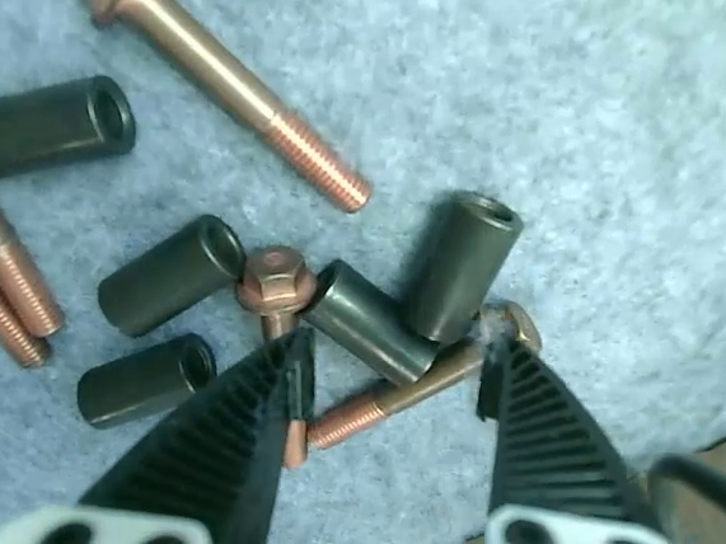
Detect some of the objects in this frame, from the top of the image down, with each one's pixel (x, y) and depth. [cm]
- dark metal cylindrical sleeve: [473, 237]; 13.1 cm
- dark metal cylindrical sleeve: [205, 257]; 13.5 cm
- copper flange bolt: [276, 284]; 13.7 cm
- dark metal cylindrical sleeve: [349, 309]; 14.2 cm
- copper flange bolt: [463, 359]; 15.3 cm
- dark metal cylindrical sleeve: [162, 376]; 15.4 cm

